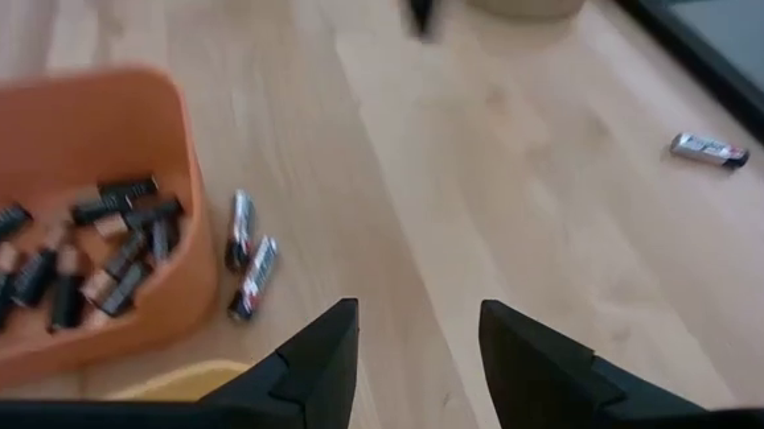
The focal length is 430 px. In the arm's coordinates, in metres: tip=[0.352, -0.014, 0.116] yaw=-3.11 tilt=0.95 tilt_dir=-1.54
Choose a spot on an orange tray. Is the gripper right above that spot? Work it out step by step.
Orange tray: pixel (60, 133)
Going straight down, the gripper lands at: (404, 415)
Error right in the image ~ -0.200 m
Error up in the image ~ 0.142 m
Image right, in the arm's axes = (cos(yaw), sin(yaw)) = (cos(-3.11), sin(-3.11)) = (-1.000, -0.032)
Image up, in the arm's axes = (-sin(yaw), cos(yaw)) = (0.032, -1.000)
Move = error right * image right + error up * image up = -0.200 * (-1.000, -0.032) + 0.142 * (0.032, -1.000) = (0.205, -0.136) m
Target = tip + move = (0.352, -0.014) + (0.205, -0.136) = (0.557, -0.150) m
Length of the move = sqrt(0.205**2 + (-0.136)**2) = 0.246 m
Lined up (within 0.02 m)? 0.246 >= 0.02, so no
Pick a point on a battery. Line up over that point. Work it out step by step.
Battery: pixel (694, 147)
Going straight down, the gripper lands at: (404, 415)
Error right in the image ~ 0.224 m
Error up in the image ~ 0.191 m
Image right, in the arm's axes = (cos(yaw), sin(yaw)) = (cos(-3.11), sin(-3.11)) = (-1.000, -0.032)
Image up, in the arm's axes = (-sin(yaw), cos(yaw)) = (0.032, -1.000)
Move = error right * image right + error up * image up = 0.224 * (-1.000, -0.032) + 0.191 * (0.032, -1.000) = (-0.218, -0.198) m
Target = tip + move = (0.352, -0.014) + (-0.218, -0.198) = (0.134, -0.212) m
Length of the move = sqrt((-0.218)**2 + (-0.198)**2) = 0.294 m
Lined up before the move (within 0.02 m)? 0.294 >= 0.02, so no
